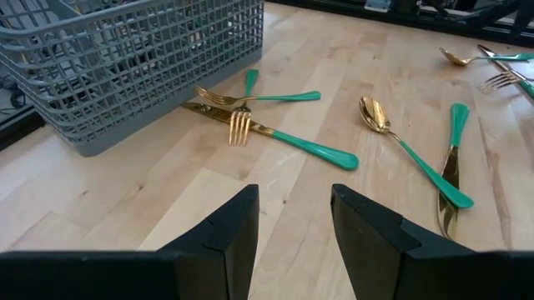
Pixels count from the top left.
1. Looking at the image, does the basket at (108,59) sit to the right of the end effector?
No
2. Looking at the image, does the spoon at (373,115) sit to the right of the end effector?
Yes
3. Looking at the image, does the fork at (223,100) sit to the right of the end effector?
No
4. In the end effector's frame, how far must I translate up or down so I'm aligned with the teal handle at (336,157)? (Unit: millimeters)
Down by 46mm
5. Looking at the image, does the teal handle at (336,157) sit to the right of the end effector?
Yes
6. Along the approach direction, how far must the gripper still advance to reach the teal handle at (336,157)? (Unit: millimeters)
171mm
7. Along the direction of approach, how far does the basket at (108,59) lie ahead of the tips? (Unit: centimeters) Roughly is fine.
18cm
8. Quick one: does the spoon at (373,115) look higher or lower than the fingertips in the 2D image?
Higher
